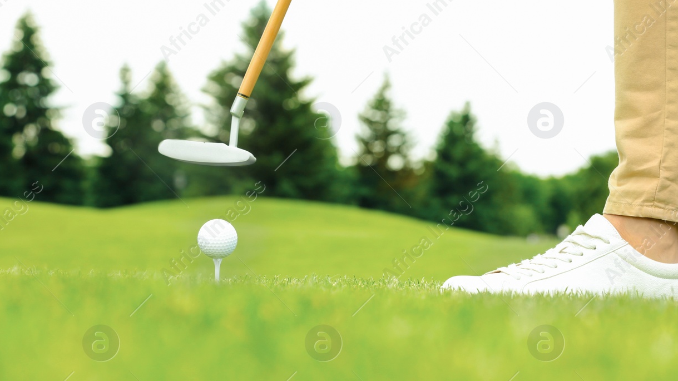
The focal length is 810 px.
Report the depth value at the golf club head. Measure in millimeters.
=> ~933 millimetres.
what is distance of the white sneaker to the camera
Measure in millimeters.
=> ~786 millimetres.
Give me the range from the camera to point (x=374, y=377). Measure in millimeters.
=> ~493 millimetres.
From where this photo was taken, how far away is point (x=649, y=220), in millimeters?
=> ~774 millimetres.
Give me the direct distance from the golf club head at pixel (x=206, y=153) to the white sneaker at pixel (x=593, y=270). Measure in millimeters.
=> ~462 millimetres.
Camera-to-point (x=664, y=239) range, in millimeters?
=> ~779 millimetres.
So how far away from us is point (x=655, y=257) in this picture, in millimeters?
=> ~778 millimetres.
